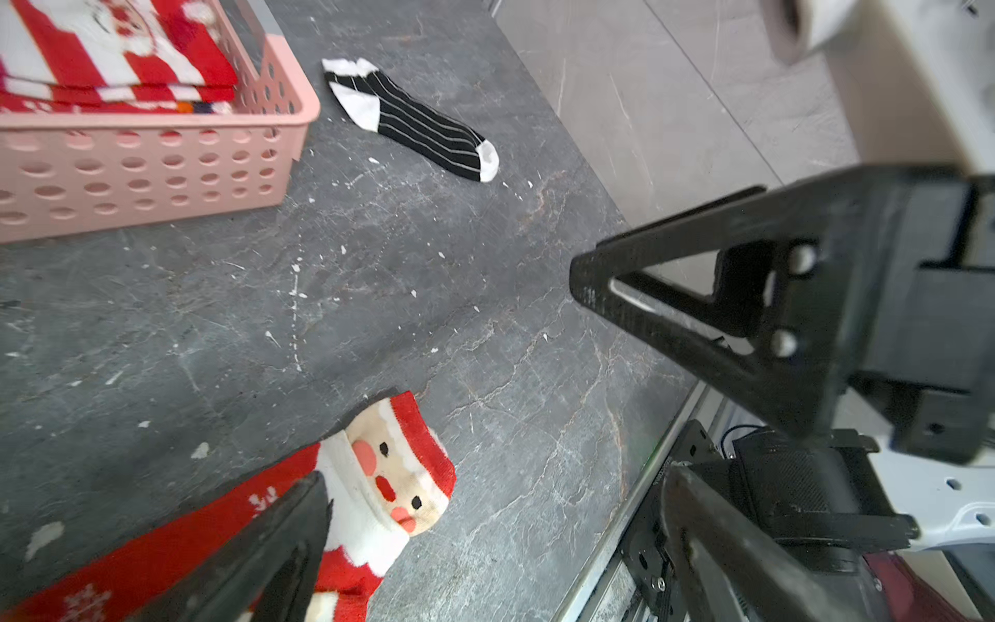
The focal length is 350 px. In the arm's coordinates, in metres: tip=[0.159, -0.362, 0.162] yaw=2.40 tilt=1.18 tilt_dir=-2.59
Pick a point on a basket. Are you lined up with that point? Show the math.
Basket: pixel (91, 171)
Going straight down, the gripper lands at: (360, 530)
Gap right in the picture ~ -0.162 m
Gap up in the picture ~ 0.123 m
Picture right, in the arm's axes = (cos(yaw), sin(yaw)) = (cos(2.40), sin(2.40)) = (-0.737, 0.675)
Picture up, in the arm's axes = (-sin(yaw), cos(yaw)) = (-0.675, -0.737)
Move = gap right * picture right + gap up * picture up = -0.162 * (-0.737, 0.675) + 0.123 * (-0.675, -0.737) = (0.036, -0.200) m
Target = tip + move = (0.159, -0.362) + (0.036, -0.200) = (0.195, -0.562) m
Distance to move = sqrt(0.036**2 + (-0.200)**2) = 0.203 m
Lined up (within 0.02 m)? 0.203 >= 0.02, so no
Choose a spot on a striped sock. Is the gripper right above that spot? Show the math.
Striped sock: pixel (381, 109)
Going straight down, the gripper lands at: (360, 530)
Gap right in the picture ~ -0.057 m (as if seen from straight overhead; perspective puts the point's pixel right of the landing spot)
Gap up in the picture ~ 0.341 m
Picture right, in the arm's axes = (cos(yaw), sin(yaw)) = (cos(2.40), sin(2.40)) = (-0.737, 0.675)
Picture up, in the arm's axes = (-sin(yaw), cos(yaw)) = (-0.675, -0.737)
Move = gap right * picture right + gap up * picture up = -0.057 * (-0.737, 0.675) + 0.341 * (-0.675, -0.737) = (-0.188, -0.290) m
Target = tip + move = (0.159, -0.362) + (-0.188, -0.290) = (-0.029, -0.652) m
Distance to move = sqrt((-0.188)**2 + (-0.290)**2) = 0.346 m
Lined up (within 0.02 m)? 0.346 >= 0.02, so no
